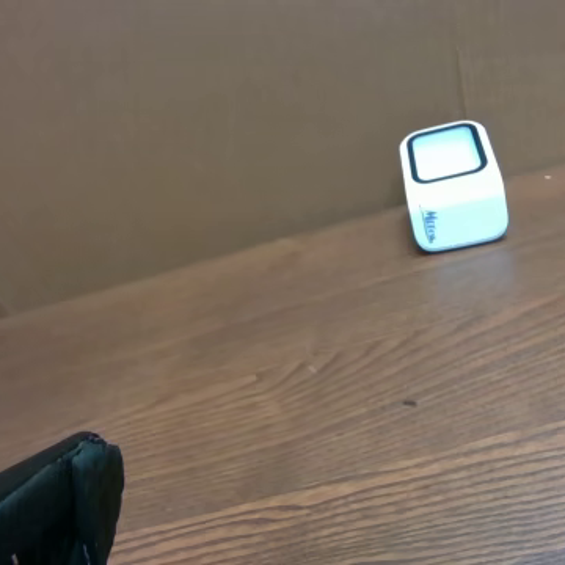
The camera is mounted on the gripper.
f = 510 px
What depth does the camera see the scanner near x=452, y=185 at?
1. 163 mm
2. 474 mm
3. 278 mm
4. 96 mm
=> 2.
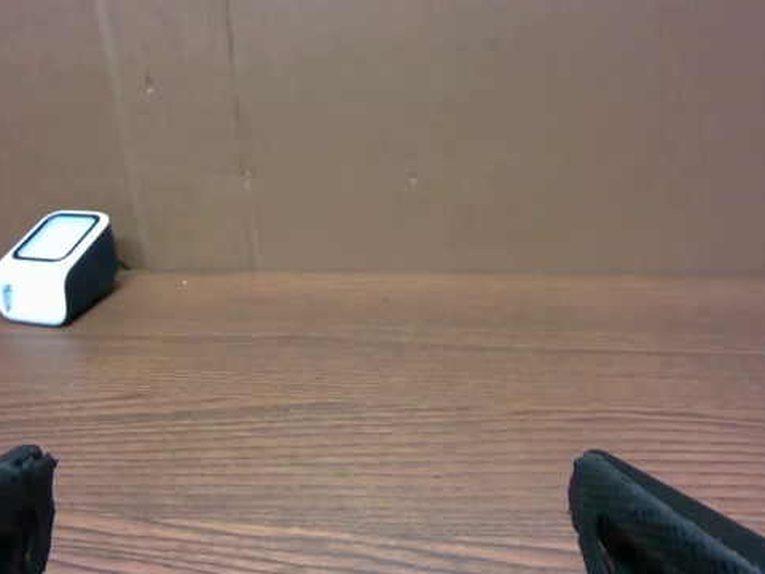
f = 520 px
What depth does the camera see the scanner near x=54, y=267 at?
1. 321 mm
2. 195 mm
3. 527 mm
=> 3.
